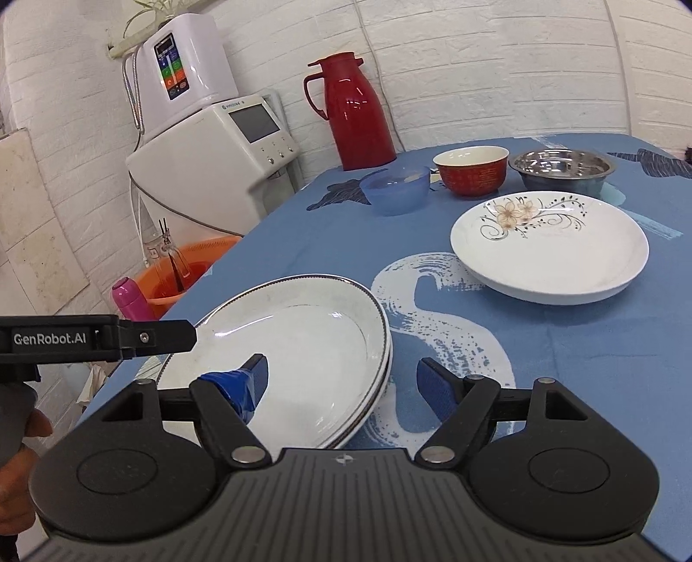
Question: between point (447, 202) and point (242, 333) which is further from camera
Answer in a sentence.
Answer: Out of point (447, 202) and point (242, 333), the one further from the camera is point (447, 202).

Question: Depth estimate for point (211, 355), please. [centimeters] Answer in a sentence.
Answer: The camera is separated from point (211, 355) by 23.9 cm.

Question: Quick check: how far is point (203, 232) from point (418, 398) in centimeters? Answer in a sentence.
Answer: From point (203, 232) to point (418, 398) it is 81.0 cm.

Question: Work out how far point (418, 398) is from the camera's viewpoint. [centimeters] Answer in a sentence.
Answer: In camera coordinates, point (418, 398) has a depth of 18.0 cm.

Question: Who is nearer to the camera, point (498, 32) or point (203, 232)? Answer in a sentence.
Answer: Between point (203, 232) and point (498, 32), the nearer to the camera turns out to be point (498, 32).

